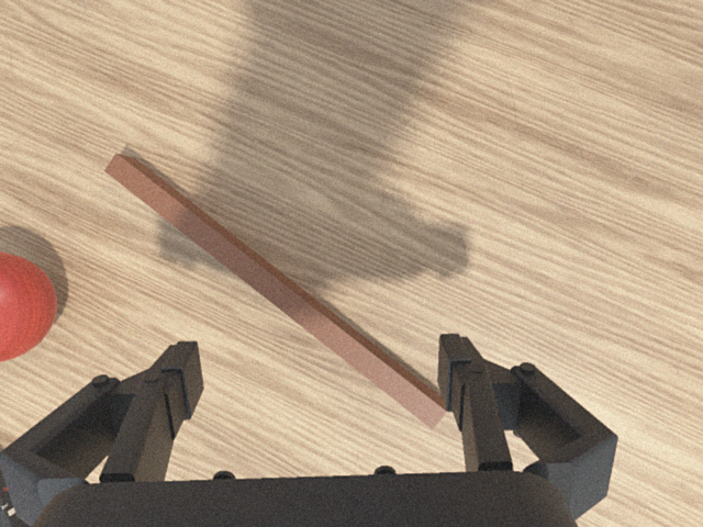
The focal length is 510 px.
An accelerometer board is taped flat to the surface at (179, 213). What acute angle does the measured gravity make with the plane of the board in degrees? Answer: about 90°
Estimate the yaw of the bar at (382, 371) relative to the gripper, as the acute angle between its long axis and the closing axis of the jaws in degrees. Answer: about 39°
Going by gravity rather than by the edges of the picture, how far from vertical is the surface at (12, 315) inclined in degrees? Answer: about 30°
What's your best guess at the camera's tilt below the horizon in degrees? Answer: about 82°
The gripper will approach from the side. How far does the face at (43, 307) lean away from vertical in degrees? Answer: about 1°
